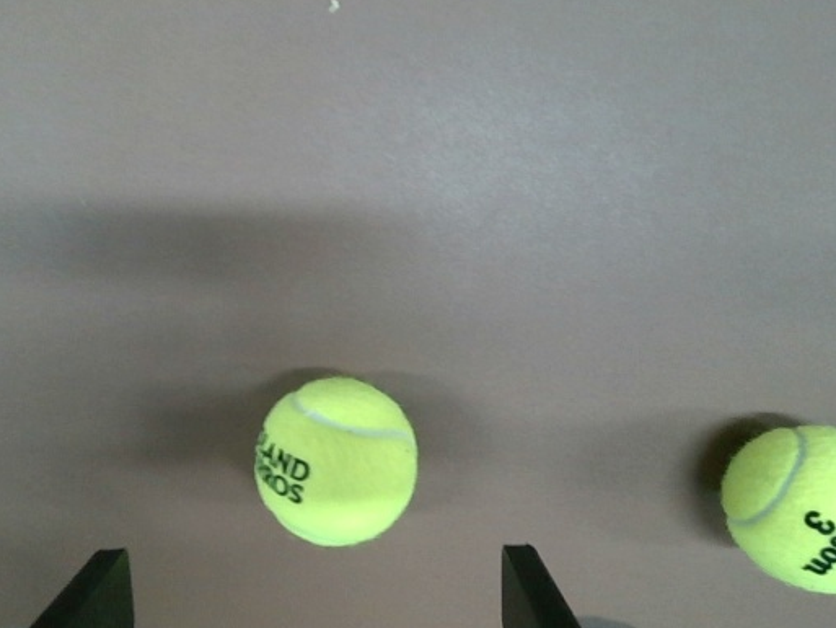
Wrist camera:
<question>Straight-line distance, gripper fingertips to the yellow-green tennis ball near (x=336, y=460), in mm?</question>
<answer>Roughly 71 mm.</answer>
